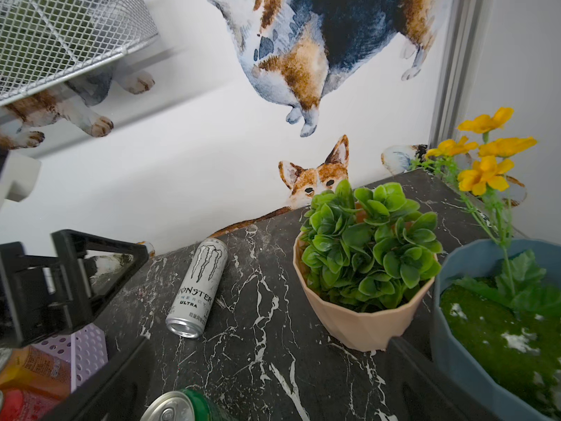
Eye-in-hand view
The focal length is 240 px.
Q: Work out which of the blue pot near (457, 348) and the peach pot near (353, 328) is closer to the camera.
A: Closer: the blue pot
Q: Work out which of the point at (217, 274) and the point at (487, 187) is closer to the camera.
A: Closer: the point at (487, 187)
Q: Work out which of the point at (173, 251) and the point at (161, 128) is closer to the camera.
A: Closer: the point at (161, 128)
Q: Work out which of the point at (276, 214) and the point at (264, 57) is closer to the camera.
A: Closer: the point at (264, 57)
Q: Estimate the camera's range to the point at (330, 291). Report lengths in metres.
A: It's about 0.243 m away.
